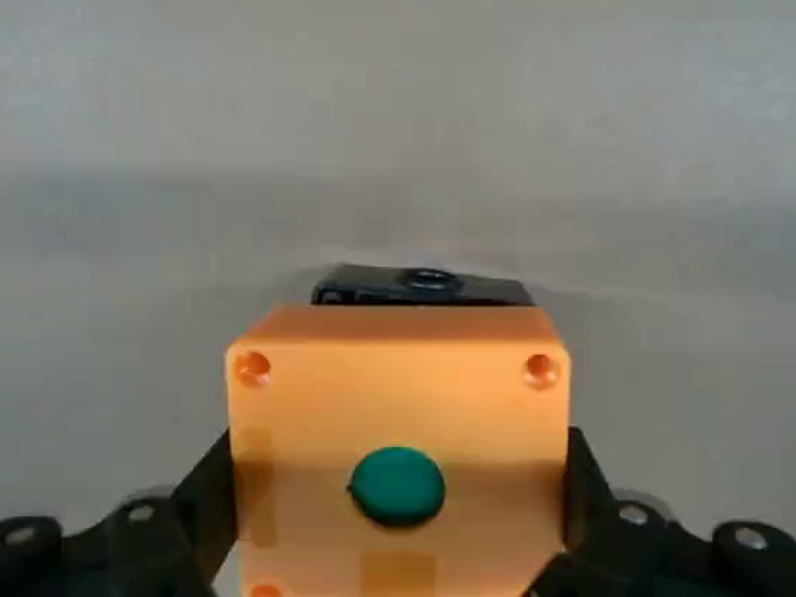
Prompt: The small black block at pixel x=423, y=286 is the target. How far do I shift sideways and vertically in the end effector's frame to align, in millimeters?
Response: right by 3 mm, then up by 38 mm

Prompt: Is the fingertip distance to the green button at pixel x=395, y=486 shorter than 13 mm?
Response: no

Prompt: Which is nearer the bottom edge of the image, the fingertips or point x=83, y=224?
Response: the fingertips

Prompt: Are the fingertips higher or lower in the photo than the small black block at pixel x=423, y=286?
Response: lower

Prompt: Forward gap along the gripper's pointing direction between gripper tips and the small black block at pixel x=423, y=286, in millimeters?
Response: about 33 mm

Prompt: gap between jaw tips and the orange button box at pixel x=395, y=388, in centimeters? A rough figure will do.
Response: about 4 cm

